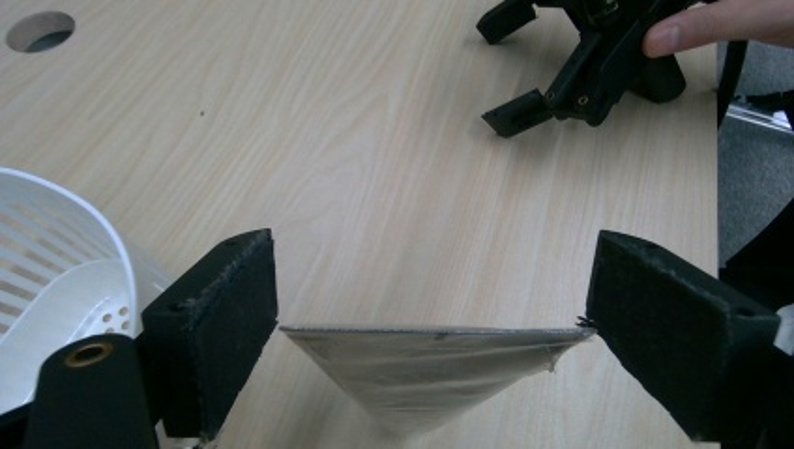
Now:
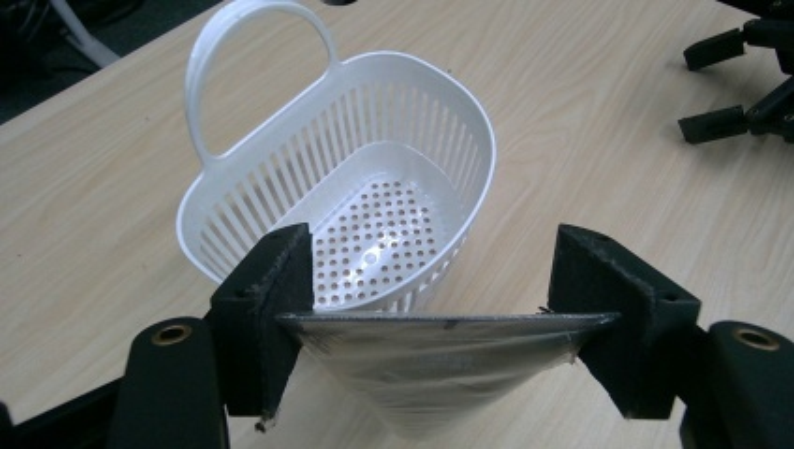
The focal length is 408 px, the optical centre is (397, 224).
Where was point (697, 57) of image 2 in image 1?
[492, 29]
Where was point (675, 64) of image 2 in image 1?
[472, 40]
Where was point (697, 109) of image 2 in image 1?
[504, 92]
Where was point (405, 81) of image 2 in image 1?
[29, 201]
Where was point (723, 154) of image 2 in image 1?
[540, 140]
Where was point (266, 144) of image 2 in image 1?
out of view
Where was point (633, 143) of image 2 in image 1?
[440, 153]
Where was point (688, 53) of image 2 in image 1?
[481, 26]
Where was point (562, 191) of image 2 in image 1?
[363, 246]
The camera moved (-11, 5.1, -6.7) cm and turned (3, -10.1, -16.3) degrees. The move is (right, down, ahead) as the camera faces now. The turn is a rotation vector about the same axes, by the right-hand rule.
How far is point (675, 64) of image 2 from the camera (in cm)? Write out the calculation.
In image 1: (472, 40)
Lens distortion: small
Without the rotation = (472, 40) rotated by (-3, 10.1, 16.3) degrees = (595, 94)
Parallax in x = 595 - 675 = -80 px
Pixels from centre = 595 - 397 = 198 px
Depth = (focal length * move right - pixels from centre * move ahead) / parallax = (408 * (-11) - 198 * (-6.7)) / (-80) = (-4488 - (-1326.6)) / (-80) = -3161.4 / (-80) = 39.5 cm
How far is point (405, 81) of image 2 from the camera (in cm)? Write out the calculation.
In image 1: (29, 201)
Lens distortion: small
Without the rotation = (29, 201) rotated by (-3, 10.1, 16.3) degrees = (159, 144)
Parallax in x = 159 - 405 = -246 px
Pixels from centre = 159 - 397 = -238 px
Depth = (focal length * move right - pixels from centre * move ahead) / parallax = (408 * (-11) - (-238) * (-6.7)) / (-246) = (-4488 - 1594.6) / (-246) = -6082.6 / (-246) = 24.7 cm
